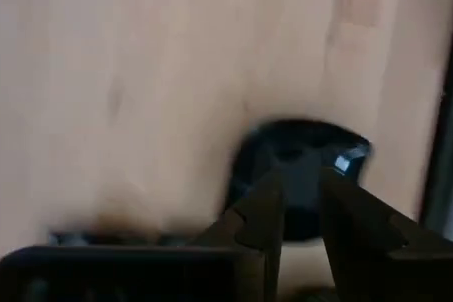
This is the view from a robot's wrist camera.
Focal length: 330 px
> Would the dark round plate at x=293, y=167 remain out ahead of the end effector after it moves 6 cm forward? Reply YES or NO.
YES
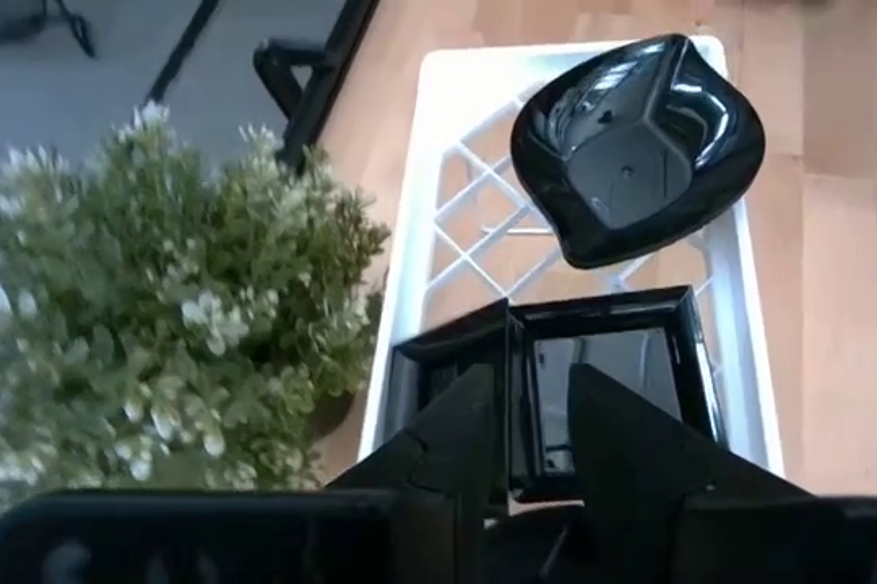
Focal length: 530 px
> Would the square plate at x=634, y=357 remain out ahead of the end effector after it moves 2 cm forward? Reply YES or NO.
YES
